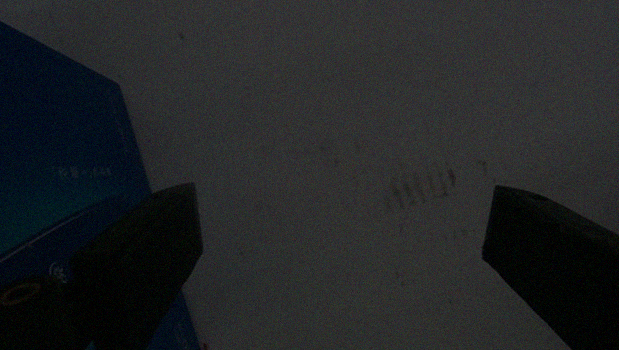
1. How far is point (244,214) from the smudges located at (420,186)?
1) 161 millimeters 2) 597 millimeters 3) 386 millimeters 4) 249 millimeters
1)
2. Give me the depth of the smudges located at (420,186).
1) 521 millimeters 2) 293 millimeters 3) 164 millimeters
2)
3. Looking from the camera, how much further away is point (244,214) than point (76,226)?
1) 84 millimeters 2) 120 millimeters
2)
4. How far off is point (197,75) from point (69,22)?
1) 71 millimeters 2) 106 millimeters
2)
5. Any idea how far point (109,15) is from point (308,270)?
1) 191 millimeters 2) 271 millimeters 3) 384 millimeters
2)
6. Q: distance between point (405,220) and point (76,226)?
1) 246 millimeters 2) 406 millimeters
1)
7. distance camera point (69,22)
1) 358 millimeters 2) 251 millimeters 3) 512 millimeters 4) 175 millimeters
2)
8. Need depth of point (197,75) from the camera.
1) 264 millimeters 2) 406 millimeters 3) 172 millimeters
1)
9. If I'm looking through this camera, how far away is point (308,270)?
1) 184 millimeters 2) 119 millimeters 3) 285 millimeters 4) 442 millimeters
3)
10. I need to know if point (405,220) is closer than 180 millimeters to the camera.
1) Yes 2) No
2)
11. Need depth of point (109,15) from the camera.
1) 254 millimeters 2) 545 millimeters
1)
